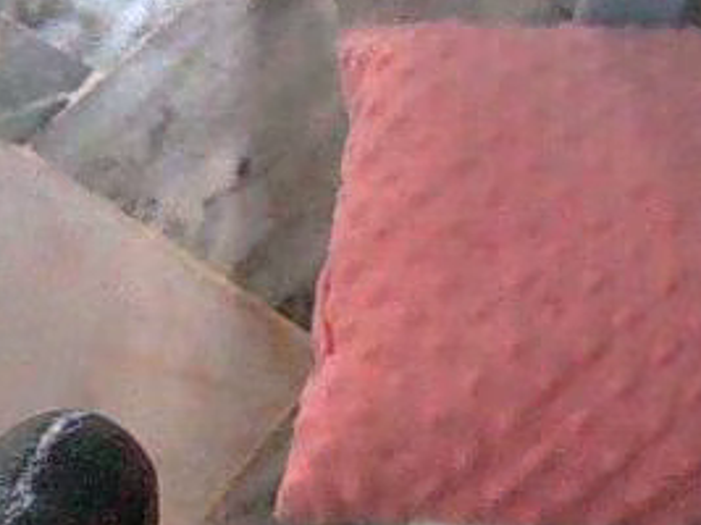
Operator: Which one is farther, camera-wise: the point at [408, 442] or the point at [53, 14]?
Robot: the point at [53, 14]
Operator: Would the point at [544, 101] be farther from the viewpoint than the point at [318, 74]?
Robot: no
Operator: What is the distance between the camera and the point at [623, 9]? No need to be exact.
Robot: approx. 0.50 m
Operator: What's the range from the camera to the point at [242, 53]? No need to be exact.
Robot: approx. 0.96 m
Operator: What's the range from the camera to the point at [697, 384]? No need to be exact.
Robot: approx. 0.39 m
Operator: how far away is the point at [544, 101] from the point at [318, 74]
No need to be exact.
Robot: approx. 0.51 m
